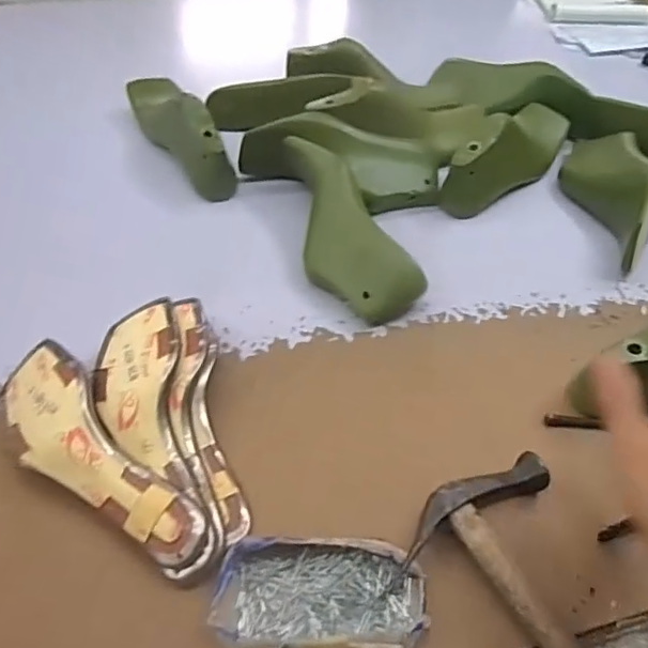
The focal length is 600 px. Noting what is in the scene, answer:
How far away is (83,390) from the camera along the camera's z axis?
17.90 inches

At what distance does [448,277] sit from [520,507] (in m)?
0.249

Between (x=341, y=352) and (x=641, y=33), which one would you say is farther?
(x=641, y=33)

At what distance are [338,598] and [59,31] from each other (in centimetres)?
90.9

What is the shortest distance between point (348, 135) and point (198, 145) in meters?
0.163

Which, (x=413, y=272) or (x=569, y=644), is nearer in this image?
(x=569, y=644)

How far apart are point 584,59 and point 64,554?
3.384 feet

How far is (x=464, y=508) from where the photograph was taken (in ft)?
1.411

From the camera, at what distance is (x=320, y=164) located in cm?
62.8

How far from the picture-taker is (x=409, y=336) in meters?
0.577

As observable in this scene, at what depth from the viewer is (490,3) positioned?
1.111 metres

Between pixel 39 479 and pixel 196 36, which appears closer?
pixel 39 479

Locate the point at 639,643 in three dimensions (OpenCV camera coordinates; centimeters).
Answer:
(20.7, 20.9, 40.1)

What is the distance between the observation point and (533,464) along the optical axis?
45.9 cm

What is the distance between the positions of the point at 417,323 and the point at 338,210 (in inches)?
5.48

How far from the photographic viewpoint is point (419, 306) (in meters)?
0.592

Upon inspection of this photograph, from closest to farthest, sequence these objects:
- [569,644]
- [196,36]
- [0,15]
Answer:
[569,644], [0,15], [196,36]

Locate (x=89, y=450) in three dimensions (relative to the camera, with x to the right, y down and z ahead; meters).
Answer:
(-0.169, 0.091, 0.432)

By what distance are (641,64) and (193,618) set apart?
3.380 ft

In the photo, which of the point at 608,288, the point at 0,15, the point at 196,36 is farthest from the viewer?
the point at 196,36

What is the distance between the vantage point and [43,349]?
49.7 centimetres

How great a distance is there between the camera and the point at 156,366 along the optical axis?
1.526 ft

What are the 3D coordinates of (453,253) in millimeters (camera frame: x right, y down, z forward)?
(140, -76, 644)
